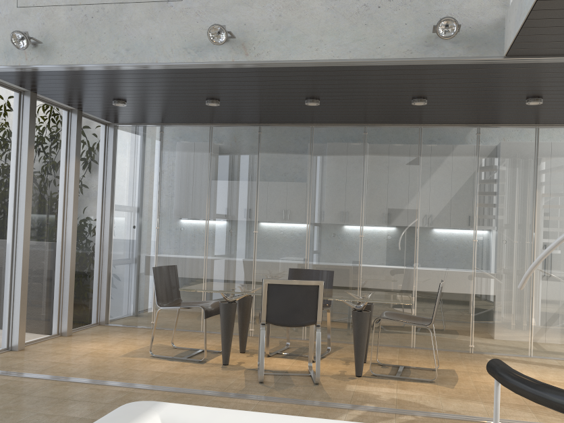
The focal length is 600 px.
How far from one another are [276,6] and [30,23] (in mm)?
2192

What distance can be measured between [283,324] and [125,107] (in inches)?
129

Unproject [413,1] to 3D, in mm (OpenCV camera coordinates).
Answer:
(1002, -1602, 4591)

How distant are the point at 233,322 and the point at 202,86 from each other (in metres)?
2.31

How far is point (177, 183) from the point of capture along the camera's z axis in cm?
783

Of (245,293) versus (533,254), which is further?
(533,254)

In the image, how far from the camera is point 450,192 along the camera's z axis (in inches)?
281

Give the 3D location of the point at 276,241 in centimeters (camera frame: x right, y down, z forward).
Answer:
(-7, 37, 754)

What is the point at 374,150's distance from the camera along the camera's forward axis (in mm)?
7324

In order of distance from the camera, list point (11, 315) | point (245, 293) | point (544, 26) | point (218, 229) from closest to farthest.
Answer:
point (544, 26) < point (245, 293) < point (11, 315) < point (218, 229)

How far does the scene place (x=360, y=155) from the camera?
7350mm

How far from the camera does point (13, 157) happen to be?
6181 mm

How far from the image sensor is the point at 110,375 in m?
5.31

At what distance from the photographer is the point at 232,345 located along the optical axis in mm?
6898

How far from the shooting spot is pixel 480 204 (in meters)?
7.04

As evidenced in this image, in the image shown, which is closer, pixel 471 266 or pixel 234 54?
pixel 234 54

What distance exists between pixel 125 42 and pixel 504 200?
4576mm

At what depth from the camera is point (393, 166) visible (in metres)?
7.29

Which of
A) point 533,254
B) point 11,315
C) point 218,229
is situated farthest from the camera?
point 218,229

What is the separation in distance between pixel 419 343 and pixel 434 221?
1.48 m

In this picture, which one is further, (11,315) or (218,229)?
(218,229)

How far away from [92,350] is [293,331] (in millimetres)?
2430

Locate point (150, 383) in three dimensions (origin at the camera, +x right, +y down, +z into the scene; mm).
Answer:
(-1120, 1469, 5089)
